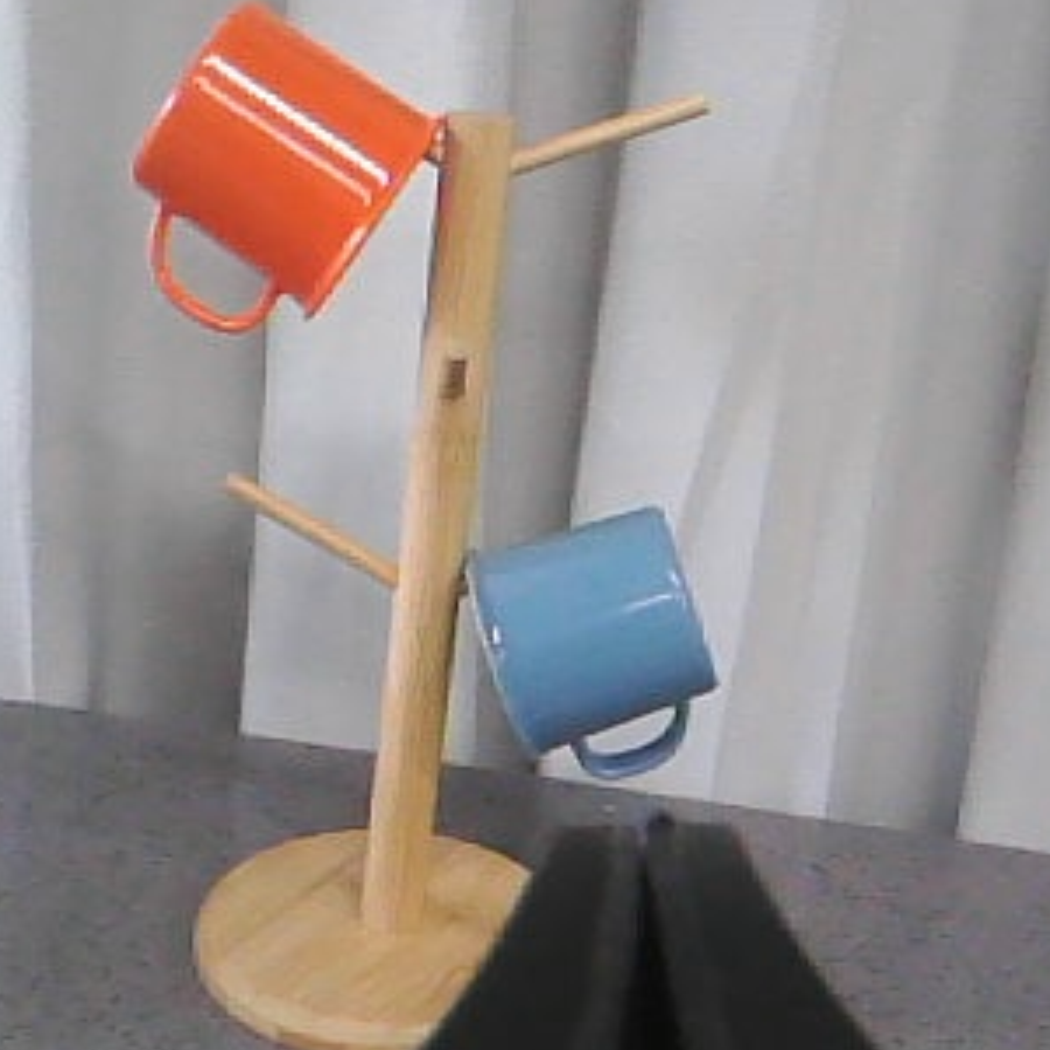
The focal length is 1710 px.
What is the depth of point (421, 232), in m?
0.69
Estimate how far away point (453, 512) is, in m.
0.55
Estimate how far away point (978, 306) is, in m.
0.69
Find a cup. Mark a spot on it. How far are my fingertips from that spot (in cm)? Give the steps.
Where the fingertips would meet: at (670, 1004), depth ≈ 11.7 cm
Cup: at (278, 145), depth ≈ 50.4 cm
Forward = object depth - fingertip depth = 50.4 - 11.7 = 38.7 cm
Right of the fingertips ≈ -11.3 cm
Down from the fingertips ≈ -14.7 cm
Total distance = sqrt(forward^2 + right^2 + down^2) = sqrt(38.7^2 + (-11.3)^2 + (-14.7)^2) = 42.9 cm
